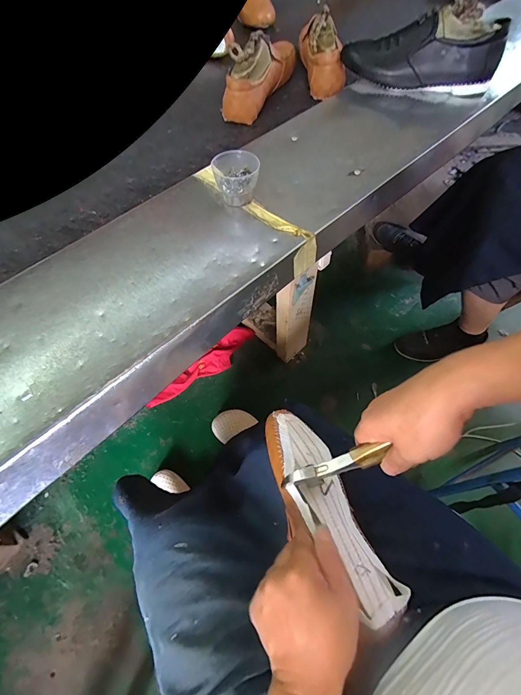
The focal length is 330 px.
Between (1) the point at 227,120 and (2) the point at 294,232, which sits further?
(1) the point at 227,120

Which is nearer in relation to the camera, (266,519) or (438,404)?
(438,404)

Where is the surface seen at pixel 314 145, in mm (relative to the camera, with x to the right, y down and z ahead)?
(89, -337, 558)

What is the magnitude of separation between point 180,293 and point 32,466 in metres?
0.233

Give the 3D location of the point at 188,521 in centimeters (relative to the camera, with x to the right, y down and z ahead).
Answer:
(-9.8, 23.4, 45.1)

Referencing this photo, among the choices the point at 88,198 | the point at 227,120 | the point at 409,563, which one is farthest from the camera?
the point at 227,120

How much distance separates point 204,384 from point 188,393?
0.057 meters

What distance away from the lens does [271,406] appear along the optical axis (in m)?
1.074

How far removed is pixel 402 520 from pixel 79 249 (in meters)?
0.532

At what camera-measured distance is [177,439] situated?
3.303 feet

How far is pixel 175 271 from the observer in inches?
16.59

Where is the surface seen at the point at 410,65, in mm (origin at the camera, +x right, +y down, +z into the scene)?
(270, -507, 601)

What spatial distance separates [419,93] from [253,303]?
0.551m

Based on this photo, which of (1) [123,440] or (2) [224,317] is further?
(1) [123,440]

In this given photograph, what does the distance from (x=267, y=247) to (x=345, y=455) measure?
0.268 m

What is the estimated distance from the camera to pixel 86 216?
0.541 m

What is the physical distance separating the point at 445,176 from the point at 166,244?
56.75 inches

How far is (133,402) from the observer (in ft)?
1.199

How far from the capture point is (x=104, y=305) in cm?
40.1

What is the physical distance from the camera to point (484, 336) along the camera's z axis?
0.997 meters

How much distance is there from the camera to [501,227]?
2.178ft

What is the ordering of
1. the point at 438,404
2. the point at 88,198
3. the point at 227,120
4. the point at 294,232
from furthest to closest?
the point at 227,120 → the point at 88,198 → the point at 294,232 → the point at 438,404

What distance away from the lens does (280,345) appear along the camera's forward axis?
40.03 inches
